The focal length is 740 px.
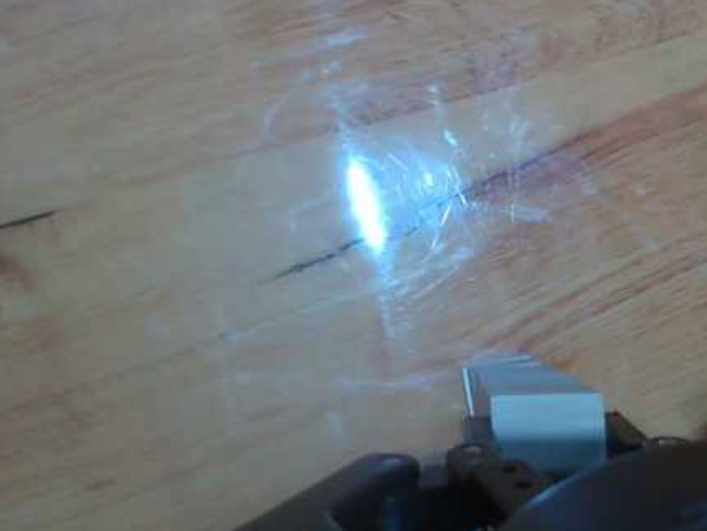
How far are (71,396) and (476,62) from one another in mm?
245

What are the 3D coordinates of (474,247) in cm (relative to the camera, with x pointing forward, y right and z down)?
(34.7, 5.7, -0.9)

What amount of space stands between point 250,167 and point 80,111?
0.279 ft

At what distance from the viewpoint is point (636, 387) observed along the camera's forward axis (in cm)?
33.6

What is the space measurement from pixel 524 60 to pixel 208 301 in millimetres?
187

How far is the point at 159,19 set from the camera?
1.204ft

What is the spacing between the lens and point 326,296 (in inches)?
13.84

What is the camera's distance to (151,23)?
1.205 feet

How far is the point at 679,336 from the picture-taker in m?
0.335

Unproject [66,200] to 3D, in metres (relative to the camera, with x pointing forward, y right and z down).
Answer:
(0.365, -0.134, -0.030)

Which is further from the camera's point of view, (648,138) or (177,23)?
(177,23)

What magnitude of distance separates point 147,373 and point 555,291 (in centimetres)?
19.3

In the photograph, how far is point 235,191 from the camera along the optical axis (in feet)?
1.176

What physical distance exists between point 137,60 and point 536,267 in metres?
0.213

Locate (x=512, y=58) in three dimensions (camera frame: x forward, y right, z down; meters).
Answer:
(0.350, 0.076, -0.098)

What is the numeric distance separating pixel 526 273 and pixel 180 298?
162mm

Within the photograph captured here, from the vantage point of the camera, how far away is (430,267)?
13.70 inches

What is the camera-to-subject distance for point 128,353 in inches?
14.10

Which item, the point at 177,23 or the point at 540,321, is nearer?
the point at 540,321

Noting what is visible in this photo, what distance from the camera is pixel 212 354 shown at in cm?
35.4
